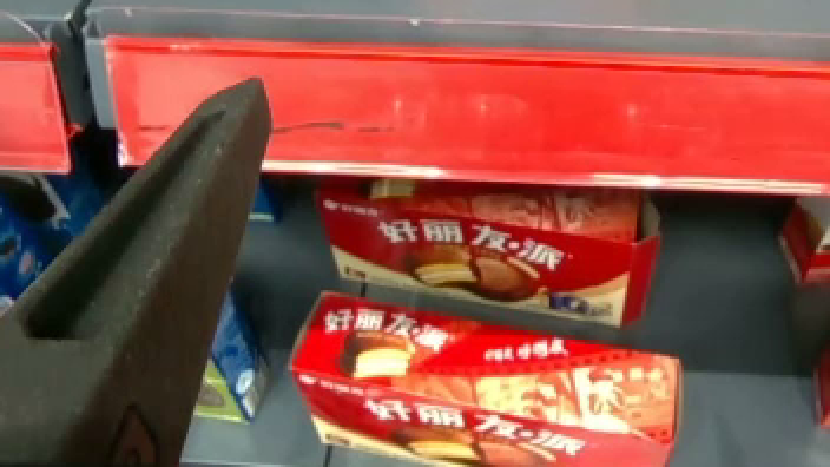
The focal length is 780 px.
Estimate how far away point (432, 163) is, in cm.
24.5
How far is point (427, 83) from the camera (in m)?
0.234
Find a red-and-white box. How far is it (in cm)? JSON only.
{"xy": [536, 411], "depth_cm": 47.5}
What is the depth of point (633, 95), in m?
0.233
